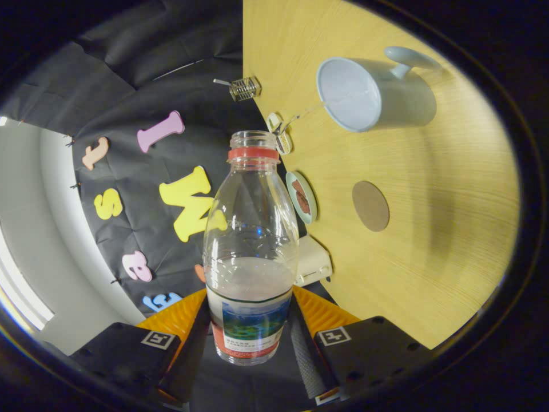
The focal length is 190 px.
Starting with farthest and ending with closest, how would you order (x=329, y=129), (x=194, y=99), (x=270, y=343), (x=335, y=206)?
(x=194, y=99), (x=335, y=206), (x=329, y=129), (x=270, y=343)

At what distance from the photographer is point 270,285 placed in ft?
0.30

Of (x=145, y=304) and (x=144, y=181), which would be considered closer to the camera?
(x=144, y=181)

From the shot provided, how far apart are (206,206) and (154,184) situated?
1.123 ft

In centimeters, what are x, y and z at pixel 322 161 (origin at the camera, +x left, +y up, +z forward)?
(-11.4, 11.8, 41.9)

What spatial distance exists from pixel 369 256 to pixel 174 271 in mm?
1029

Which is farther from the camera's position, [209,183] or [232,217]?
[209,183]

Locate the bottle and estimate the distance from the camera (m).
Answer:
[249, 246], 0.091 m

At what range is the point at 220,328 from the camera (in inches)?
3.68

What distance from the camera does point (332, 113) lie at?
0.477 ft

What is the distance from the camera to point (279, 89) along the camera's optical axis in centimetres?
43.3

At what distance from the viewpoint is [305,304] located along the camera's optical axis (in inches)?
4.12

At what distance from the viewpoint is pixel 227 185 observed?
3.94 inches

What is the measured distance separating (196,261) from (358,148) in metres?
0.96

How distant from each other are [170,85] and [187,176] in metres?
0.67

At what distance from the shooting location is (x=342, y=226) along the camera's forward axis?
44.1 centimetres

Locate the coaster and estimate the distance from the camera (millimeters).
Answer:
(370, 205), 296 millimeters

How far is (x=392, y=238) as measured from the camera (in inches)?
10.08

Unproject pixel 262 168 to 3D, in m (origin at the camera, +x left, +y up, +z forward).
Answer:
(0.006, 0.024, 0.102)
